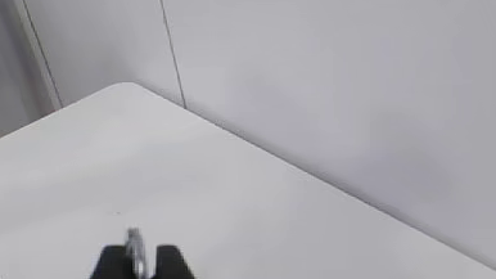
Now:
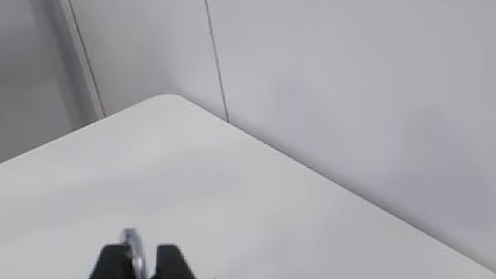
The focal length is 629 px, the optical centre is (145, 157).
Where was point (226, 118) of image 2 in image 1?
[184, 105]
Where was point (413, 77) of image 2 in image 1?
[370, 62]
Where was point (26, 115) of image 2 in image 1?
out of view
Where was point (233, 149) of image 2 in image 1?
[194, 138]
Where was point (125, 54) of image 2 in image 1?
[80, 44]
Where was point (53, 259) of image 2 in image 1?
[18, 258]
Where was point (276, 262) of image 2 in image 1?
[244, 250]
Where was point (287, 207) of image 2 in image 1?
[251, 194]
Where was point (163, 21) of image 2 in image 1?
[118, 10]
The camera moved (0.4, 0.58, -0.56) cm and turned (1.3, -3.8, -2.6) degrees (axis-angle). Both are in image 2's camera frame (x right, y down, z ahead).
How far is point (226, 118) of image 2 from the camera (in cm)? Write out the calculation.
Same point in image 1: (184, 105)
Lens distortion: small
With the camera's turn undone = (184, 105) rotated by (-1.3, 3.8, 2.6) degrees = (228, 122)
Disparity in y = 122 - 118 = 4 px, too small to triangulate
Estimated depth ≈ 68.5 cm
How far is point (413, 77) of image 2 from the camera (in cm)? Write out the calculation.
Same point in image 1: (370, 62)
Lens distortion: small
With the camera's turn undone = (370, 62) rotated by (-1.3, 3.8, 2.6) degrees = (421, 86)
Disparity in y = 86 - 77 = 9 px, too small to triangulate
Estimated depth ≈ 41.8 cm
